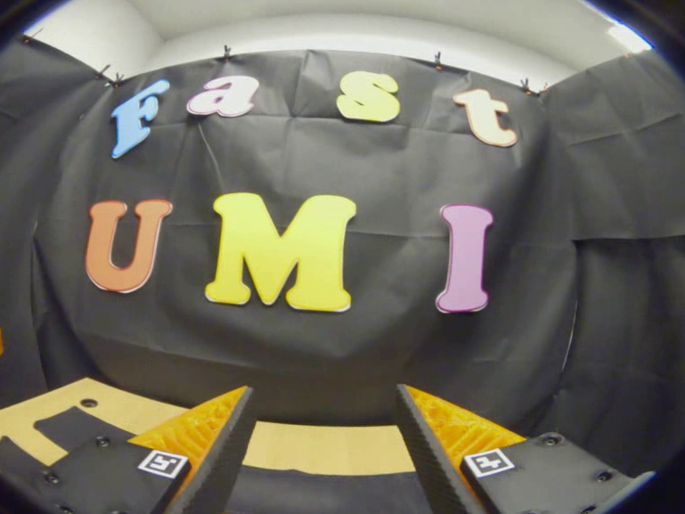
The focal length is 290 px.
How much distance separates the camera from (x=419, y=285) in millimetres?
659

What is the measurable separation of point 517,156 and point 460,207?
1.148ft

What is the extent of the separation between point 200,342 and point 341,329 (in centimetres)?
34.4

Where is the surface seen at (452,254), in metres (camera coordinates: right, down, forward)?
(0.277, -0.010, 0.685)

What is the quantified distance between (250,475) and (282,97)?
106.6cm

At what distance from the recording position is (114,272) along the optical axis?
0.576 meters

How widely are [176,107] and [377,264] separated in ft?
2.694

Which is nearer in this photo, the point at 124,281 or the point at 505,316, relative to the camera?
the point at 124,281

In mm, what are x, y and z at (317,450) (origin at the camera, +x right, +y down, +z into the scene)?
(-48, 476, 489)

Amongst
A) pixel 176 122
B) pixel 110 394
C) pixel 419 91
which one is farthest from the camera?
pixel 419 91

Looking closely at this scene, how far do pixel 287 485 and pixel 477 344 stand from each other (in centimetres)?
60.3

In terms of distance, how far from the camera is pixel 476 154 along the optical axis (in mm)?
759

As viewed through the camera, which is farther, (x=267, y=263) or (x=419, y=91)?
(x=419, y=91)

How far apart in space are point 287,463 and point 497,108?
135.3cm

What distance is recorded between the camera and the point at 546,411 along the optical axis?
638mm

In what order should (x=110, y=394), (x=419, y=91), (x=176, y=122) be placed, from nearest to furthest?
1. (x=110, y=394)
2. (x=176, y=122)
3. (x=419, y=91)

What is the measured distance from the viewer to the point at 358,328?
2.068 feet

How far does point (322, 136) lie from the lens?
72.3 cm

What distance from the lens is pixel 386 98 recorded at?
2.575ft

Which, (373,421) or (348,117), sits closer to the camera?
(373,421)

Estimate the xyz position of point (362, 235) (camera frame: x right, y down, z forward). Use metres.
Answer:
(0.049, -0.058, 0.676)

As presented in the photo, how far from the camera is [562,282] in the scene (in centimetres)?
70.2

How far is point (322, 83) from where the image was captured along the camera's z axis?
0.766 m
